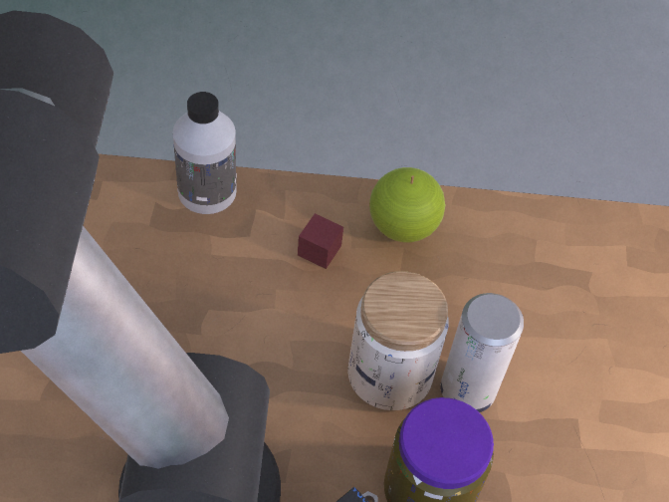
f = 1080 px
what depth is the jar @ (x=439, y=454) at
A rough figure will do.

approx. 0.87 meters

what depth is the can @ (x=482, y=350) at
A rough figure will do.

approx. 0.91 meters

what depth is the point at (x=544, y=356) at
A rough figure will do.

approx. 1.05 meters

